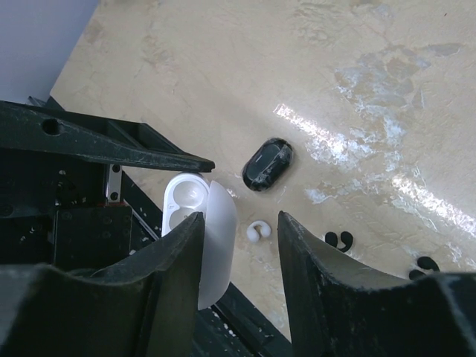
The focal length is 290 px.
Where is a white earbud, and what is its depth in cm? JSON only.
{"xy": [253, 236], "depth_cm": 32.8}
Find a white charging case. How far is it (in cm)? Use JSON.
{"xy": [189, 193], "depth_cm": 14.6}
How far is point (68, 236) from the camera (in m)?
0.178
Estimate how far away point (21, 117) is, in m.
0.136
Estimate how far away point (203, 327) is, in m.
0.348
